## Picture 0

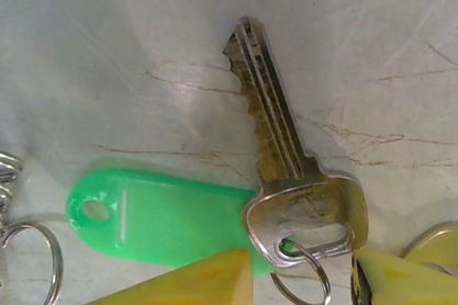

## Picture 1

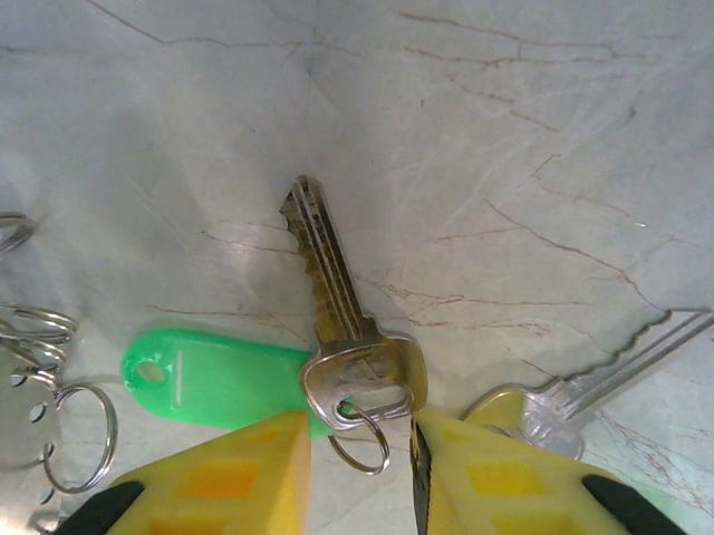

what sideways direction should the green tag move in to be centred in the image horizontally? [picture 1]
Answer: right
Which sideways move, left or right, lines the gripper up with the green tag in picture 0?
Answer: left
